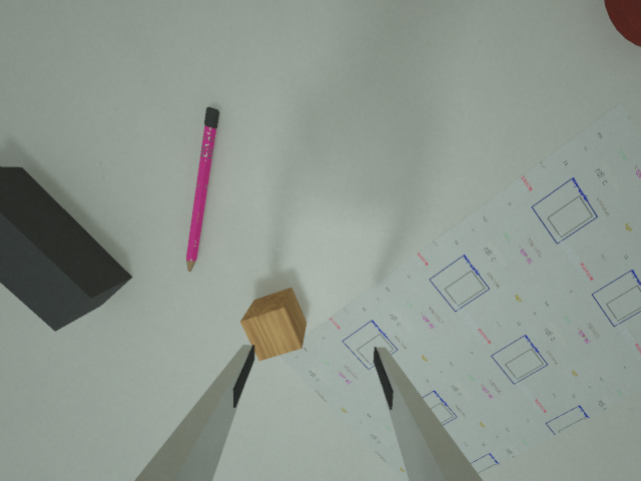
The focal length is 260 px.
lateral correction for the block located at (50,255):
left
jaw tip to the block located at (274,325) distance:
0.036 meters
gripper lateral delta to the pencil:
left 0.079 meters
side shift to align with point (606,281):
right 0.215 meters
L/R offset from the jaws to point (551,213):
right 0.166 meters
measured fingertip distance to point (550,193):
0.192 meters
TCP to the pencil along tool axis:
0.042 meters
